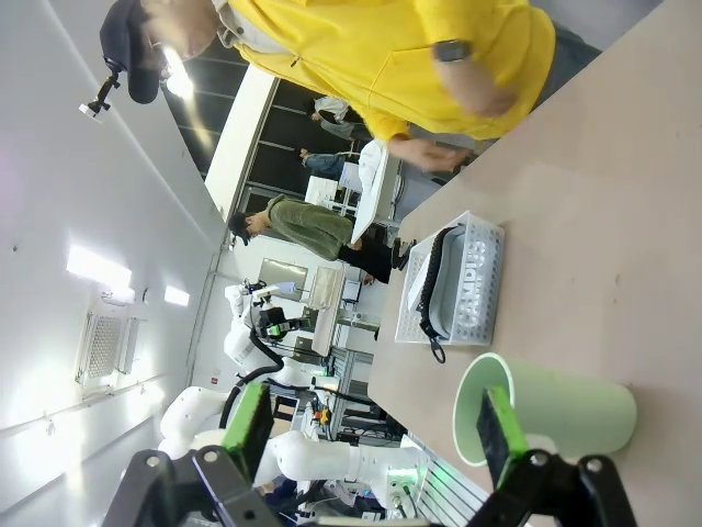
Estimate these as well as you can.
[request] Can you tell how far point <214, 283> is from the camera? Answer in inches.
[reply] 206.3in.
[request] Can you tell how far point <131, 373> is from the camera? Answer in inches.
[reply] 124.0in.
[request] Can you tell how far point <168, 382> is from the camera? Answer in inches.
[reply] 173.5in.
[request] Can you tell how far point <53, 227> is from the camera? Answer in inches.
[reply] 72.3in.
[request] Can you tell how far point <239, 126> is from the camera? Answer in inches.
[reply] 223.5in.
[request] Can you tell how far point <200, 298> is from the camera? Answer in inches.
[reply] 205.1in.
